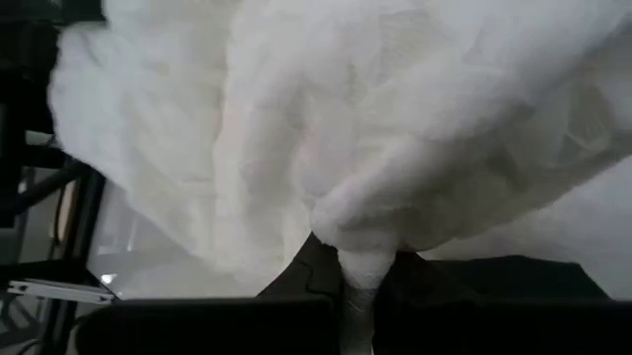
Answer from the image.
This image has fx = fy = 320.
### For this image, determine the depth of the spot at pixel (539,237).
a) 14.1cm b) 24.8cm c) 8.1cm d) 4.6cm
b) 24.8cm

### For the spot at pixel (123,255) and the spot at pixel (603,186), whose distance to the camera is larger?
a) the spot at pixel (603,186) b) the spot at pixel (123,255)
b) the spot at pixel (123,255)

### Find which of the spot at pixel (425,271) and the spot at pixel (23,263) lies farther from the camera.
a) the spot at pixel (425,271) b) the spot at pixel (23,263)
b) the spot at pixel (23,263)

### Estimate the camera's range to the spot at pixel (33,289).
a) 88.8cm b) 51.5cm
b) 51.5cm

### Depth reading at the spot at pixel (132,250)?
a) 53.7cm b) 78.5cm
a) 53.7cm

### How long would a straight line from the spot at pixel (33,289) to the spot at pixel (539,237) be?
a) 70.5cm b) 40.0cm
a) 70.5cm

